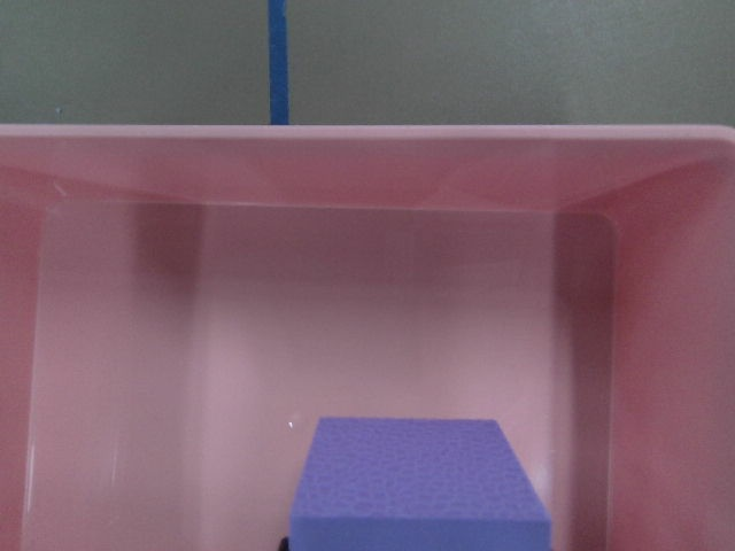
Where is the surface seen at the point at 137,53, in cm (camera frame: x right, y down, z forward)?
(-12.6, -12.0, 28.8)

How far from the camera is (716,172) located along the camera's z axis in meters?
0.17

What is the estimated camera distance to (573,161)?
7.38 inches

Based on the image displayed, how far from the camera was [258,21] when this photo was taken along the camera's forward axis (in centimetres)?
28.1

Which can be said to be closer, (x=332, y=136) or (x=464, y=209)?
(x=332, y=136)

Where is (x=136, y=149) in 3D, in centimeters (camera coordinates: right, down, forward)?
(-8.9, -4.8, 20.3)

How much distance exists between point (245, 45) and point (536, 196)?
17.1cm

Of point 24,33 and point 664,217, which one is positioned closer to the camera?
point 664,217

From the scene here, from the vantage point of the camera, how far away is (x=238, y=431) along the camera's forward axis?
0.27m

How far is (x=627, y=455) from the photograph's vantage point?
0.24 metres

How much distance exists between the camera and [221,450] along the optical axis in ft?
0.88

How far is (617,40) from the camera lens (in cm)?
25.7

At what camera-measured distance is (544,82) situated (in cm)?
26.0

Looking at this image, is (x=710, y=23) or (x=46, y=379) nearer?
(x=710, y=23)

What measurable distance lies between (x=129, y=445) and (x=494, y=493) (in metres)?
0.22

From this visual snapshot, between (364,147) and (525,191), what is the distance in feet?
0.27

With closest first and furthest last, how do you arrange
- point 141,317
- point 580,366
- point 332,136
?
point 332,136 → point 580,366 → point 141,317

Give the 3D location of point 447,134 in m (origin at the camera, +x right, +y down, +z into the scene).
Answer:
(0.026, -0.045, 0.171)

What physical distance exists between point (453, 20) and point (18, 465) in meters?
0.32

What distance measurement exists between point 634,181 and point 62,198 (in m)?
0.28

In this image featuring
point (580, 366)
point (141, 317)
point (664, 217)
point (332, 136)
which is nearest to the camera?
point (332, 136)

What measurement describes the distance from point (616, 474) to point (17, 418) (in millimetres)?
300

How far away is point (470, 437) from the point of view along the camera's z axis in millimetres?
157
